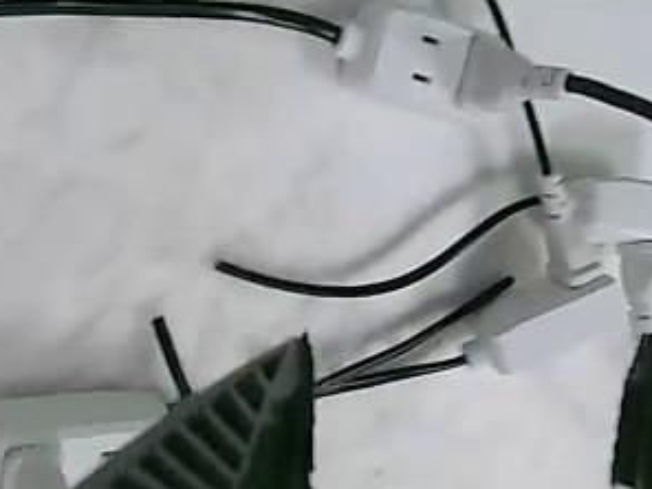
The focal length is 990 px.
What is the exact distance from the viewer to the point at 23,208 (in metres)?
0.274

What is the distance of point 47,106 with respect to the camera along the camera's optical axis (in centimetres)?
27.4

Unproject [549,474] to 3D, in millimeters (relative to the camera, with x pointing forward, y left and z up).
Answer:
(386, -87, -89)

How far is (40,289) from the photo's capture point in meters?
0.280

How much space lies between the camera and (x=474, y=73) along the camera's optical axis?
32.2 cm

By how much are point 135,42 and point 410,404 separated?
0.155 metres

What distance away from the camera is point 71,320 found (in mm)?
285

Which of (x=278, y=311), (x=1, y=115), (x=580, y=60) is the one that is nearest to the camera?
(x=1, y=115)

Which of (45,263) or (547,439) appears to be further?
(547,439)

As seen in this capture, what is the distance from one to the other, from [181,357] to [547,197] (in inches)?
5.65

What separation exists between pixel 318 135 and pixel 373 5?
4.5 cm

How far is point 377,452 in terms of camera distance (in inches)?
13.55

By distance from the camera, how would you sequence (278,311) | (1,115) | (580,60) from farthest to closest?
(580,60) > (278,311) > (1,115)

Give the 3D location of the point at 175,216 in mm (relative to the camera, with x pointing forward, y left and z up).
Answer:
(296, 44, 8)

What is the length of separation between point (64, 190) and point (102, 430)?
70mm

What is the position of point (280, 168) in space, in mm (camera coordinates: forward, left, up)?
(311, 14, 24)

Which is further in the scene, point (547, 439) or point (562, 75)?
point (547, 439)

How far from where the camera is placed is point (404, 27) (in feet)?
1.028

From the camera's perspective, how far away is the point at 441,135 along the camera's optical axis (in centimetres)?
34.0

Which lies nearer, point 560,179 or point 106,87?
point 106,87

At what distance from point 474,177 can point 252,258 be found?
0.295 feet

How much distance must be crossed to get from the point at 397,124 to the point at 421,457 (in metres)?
0.118

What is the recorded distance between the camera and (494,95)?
318 mm
